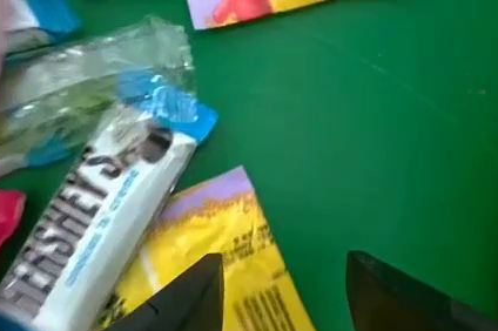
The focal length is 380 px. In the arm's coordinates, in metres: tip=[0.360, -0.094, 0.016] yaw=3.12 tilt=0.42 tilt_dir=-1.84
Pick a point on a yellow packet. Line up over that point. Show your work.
Yellow packet: at (253, 317)
Where the gripper would land: (274, 270)
Offset right in the image ≈ -0.007 m
Offset up in the image ≈ -0.014 m
Image right, in the arm's axes = (cos(yaw), sin(yaw)) = (cos(3.12), sin(3.12)) = (-1.000, 0.022)
Image up, in the arm's axes = (-sin(yaw), cos(yaw)) = (-0.022, -1.000)
Move = offset right * image right + offset up * image up = -0.007 * (-1.000, 0.022) + (-0.014) * (-0.022, -1.000) = (0.007, 0.014) m
Goal = tip + move = (0.360, -0.094) + (0.007, 0.014) = (0.367, -0.080) m
Distance to move = sqrt(0.007^2 + 0.014^2) = 0.016 m
Lined up already (within 0.02 m)? 0.016 < 0.02, so yes
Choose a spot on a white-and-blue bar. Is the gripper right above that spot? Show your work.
White-and-blue bar: at (88, 254)
Where the gripper would land: (274, 270)
Offset right in the image ≈ -0.055 m
Offset up in the image ≈ 0.006 m
Image right, in the arm's axes = (cos(yaw), sin(yaw)) = (cos(3.12), sin(3.12)) = (-1.000, 0.022)
Image up, in the arm's axes = (-sin(yaw), cos(yaw)) = (-0.022, -1.000)
Move = offset right * image right + offset up * image up = -0.055 * (-1.000, 0.022) + 0.006 * (-0.022, -1.000) = (0.055, -0.007) m
Goal = tip + move = (0.360, -0.094) + (0.055, -0.007) = (0.415, -0.101) m
Distance to move = sqrt(0.055^2 + (-0.007)^2) = 0.055 m
Lined up (within 0.02 m)? 0.055 >= 0.02, so no
